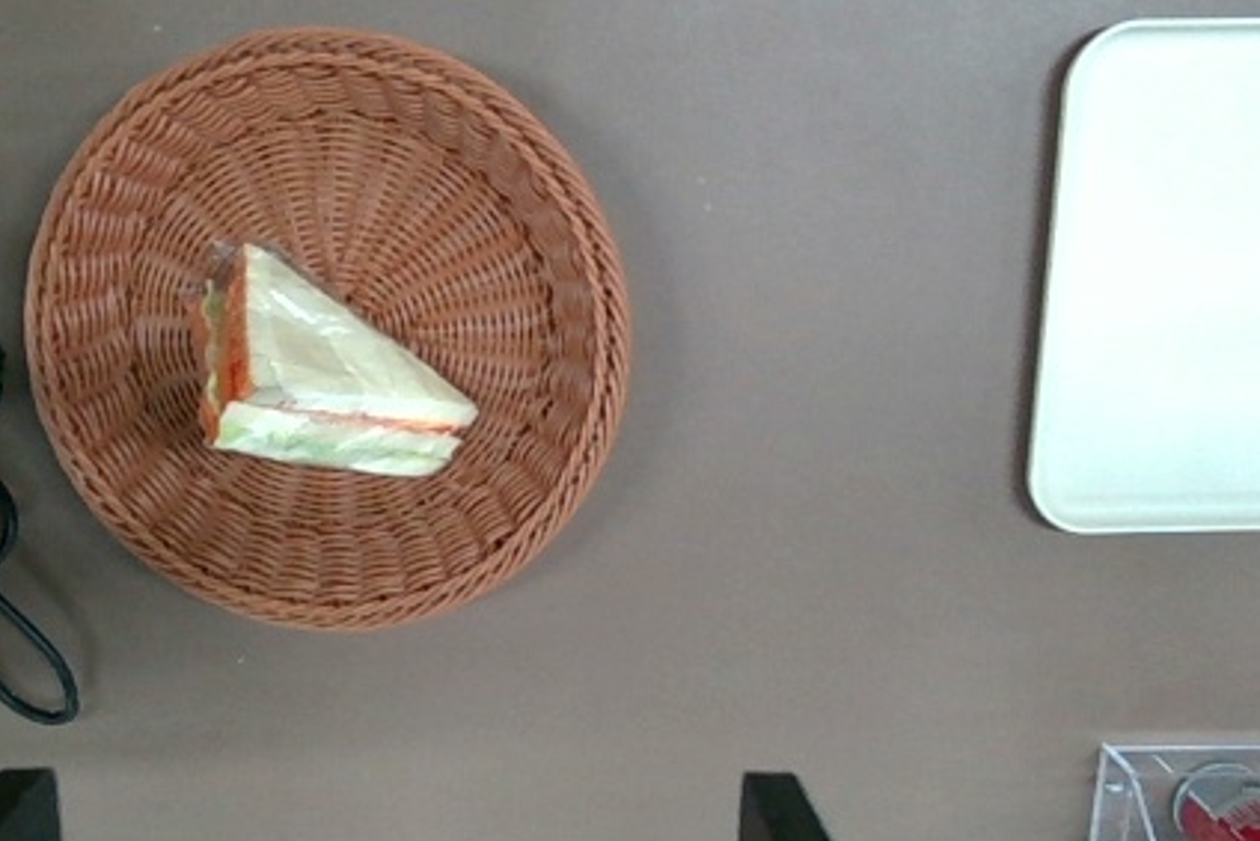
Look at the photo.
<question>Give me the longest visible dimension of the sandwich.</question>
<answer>~13.0cm</answer>
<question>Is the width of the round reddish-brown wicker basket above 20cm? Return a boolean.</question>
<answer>true</answer>
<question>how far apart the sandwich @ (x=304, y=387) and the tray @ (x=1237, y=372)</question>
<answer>~48.8cm</answer>
